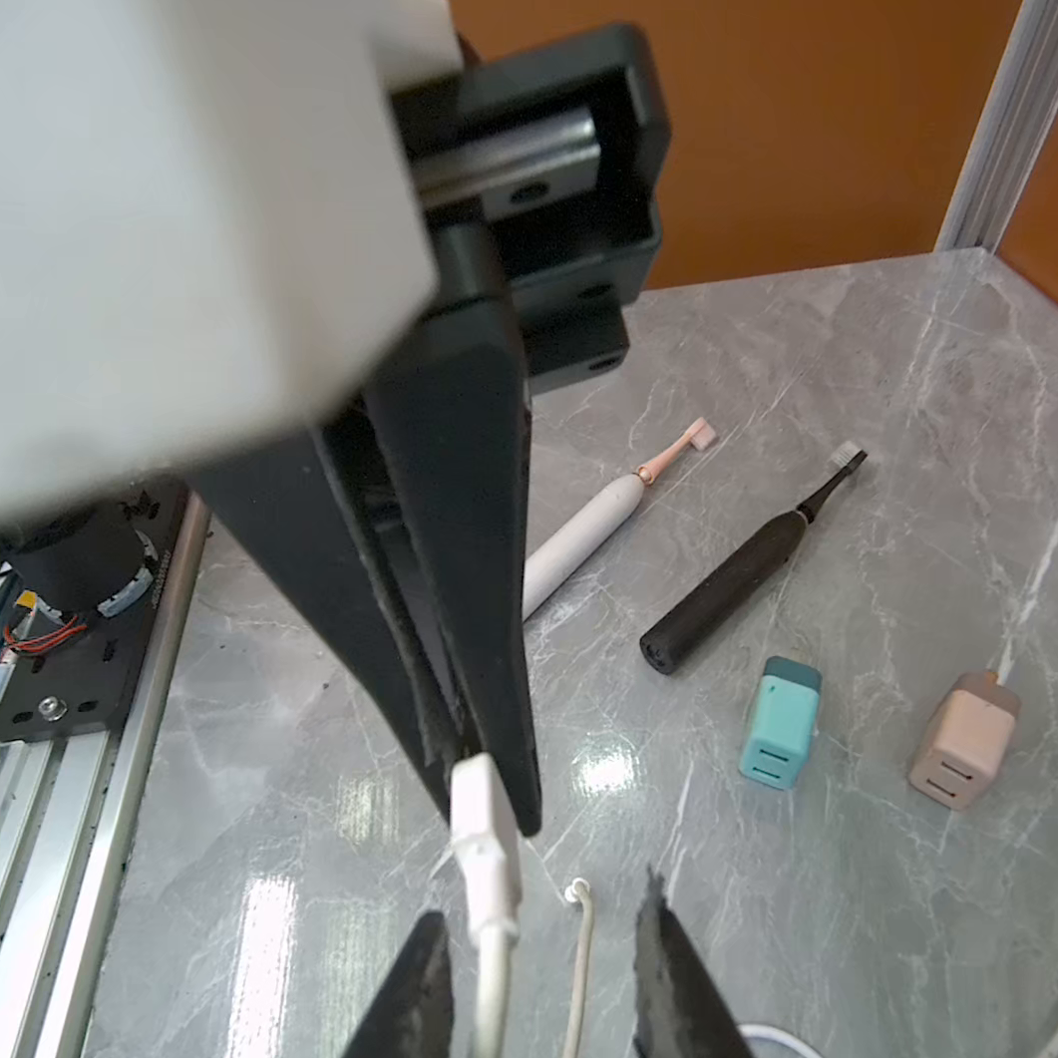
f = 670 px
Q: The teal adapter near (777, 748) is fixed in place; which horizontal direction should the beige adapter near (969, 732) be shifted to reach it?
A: left
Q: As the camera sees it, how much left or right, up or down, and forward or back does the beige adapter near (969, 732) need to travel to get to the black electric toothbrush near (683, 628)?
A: left: 11.5 cm, up: 3.7 cm, forward: 6.7 cm
